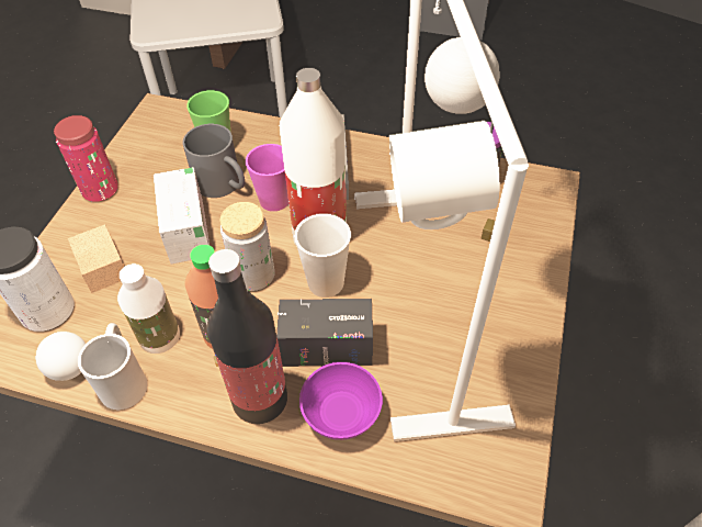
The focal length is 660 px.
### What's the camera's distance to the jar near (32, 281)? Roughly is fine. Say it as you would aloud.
eight hundred eighty-eight millimetres

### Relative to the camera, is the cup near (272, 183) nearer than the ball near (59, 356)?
no

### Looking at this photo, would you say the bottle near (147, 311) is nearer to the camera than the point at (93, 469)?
yes

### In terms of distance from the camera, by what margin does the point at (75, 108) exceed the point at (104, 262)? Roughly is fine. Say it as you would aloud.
one thousand four hundred twenty-seven millimetres

